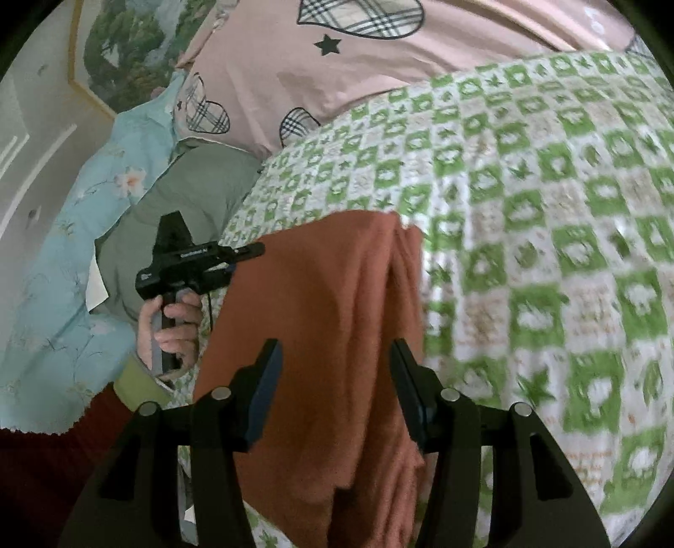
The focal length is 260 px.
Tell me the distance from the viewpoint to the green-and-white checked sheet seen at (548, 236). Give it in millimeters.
About 142mm
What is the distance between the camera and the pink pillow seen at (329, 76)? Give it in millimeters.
About 366mm
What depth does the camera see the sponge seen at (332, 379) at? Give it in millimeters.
Can't see any sponge
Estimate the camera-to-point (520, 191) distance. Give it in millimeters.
About 178mm
